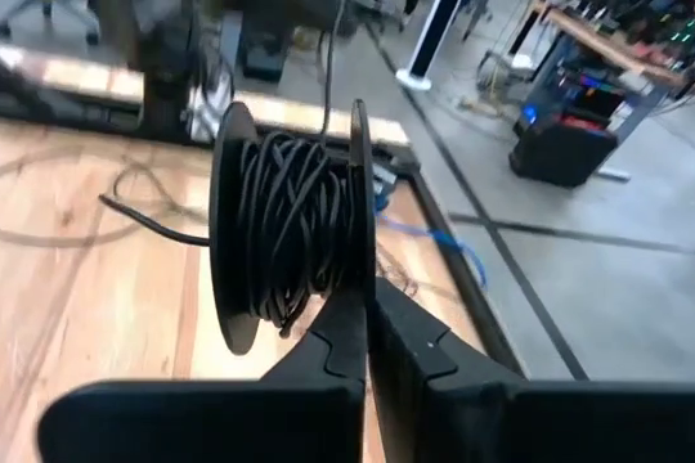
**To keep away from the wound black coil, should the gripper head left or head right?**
Right

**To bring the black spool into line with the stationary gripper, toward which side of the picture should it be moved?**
Right

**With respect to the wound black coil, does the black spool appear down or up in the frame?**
Down

